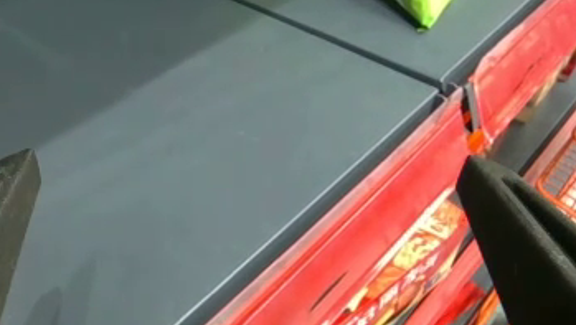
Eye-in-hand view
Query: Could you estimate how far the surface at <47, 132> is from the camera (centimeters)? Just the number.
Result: 24.1
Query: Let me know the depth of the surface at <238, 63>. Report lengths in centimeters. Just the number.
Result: 29.4
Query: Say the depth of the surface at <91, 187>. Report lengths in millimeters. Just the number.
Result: 221
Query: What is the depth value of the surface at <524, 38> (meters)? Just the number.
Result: 0.330
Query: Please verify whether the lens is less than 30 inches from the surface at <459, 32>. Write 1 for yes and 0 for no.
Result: 1
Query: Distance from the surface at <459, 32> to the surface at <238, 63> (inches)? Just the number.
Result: 5.2
